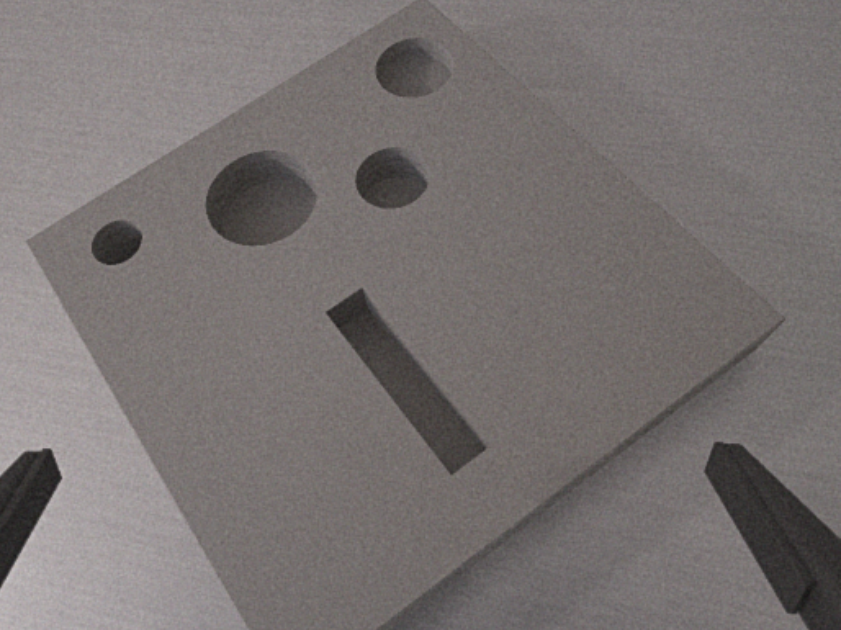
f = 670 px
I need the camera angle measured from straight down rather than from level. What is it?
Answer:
27 degrees.
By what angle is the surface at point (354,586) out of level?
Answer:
0 degrees.
